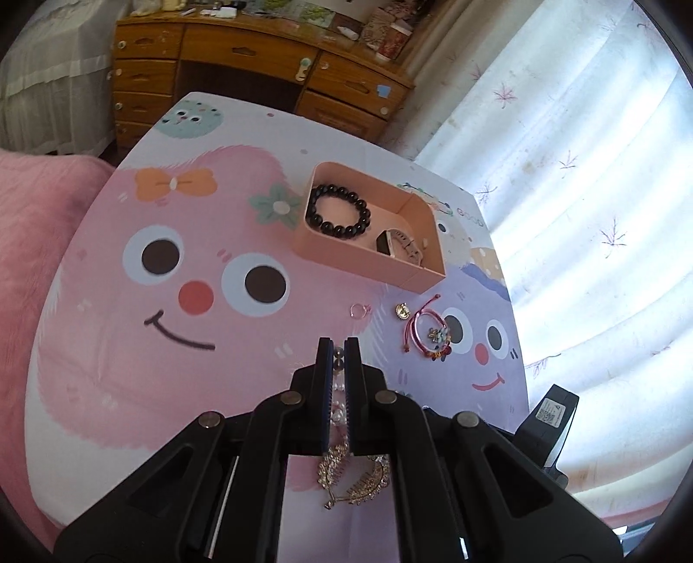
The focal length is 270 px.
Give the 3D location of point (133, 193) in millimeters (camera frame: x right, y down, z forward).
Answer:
(-240, -91, 232)

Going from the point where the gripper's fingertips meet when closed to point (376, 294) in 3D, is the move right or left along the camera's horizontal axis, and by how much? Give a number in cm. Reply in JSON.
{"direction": "right", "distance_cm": 4.3}

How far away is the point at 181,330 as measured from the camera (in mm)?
199

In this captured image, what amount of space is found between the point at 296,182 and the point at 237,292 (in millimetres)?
179

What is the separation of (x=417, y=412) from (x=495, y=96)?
69.9 cm

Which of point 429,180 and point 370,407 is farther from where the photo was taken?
point 429,180

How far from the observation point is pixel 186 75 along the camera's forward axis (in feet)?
2.214

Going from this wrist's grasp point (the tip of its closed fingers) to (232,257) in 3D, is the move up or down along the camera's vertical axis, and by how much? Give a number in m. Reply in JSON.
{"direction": "up", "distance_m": 0.049}

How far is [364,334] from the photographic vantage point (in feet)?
0.898

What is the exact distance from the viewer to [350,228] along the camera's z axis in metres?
0.319

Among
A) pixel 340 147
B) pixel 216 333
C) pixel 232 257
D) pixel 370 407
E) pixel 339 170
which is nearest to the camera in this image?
pixel 370 407

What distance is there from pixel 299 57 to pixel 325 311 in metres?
0.847

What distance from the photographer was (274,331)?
0.237m

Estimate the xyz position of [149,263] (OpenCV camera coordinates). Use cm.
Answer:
(-18.5, -0.8, 21.0)

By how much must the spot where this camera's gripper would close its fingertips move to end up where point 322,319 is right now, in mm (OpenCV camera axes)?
(-17, 13, 133)

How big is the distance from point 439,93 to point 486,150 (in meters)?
0.246

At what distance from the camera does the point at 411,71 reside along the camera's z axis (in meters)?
0.813

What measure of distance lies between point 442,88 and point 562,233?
568 millimetres

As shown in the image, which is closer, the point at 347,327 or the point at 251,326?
the point at 251,326

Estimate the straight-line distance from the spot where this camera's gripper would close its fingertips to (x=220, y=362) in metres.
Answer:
0.131

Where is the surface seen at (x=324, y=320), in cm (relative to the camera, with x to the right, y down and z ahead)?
(-1.6, 4.9, 26.4)

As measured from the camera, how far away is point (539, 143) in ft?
1.234

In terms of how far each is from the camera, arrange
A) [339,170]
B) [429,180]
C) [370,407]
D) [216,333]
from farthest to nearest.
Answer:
[429,180] → [339,170] → [216,333] → [370,407]

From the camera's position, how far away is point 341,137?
1.483 ft

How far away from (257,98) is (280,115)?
1.817 ft

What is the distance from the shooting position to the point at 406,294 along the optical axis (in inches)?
12.87

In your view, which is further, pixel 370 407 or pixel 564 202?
pixel 564 202
